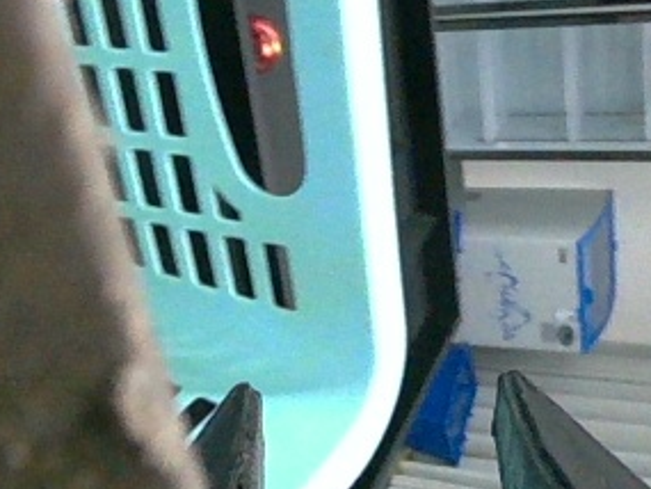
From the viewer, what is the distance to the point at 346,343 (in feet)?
0.84

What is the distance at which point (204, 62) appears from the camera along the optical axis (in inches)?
9.78

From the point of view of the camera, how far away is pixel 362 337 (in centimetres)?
25.2

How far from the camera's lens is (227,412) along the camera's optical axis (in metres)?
0.10

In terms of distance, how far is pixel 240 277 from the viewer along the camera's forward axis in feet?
0.90

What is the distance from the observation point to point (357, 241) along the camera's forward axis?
240 millimetres

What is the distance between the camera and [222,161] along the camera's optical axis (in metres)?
0.26

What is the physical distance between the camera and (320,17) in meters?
0.21

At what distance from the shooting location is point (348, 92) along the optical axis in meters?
0.22

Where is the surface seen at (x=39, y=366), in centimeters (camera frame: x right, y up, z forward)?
(-1.6, -0.7, 5.0)
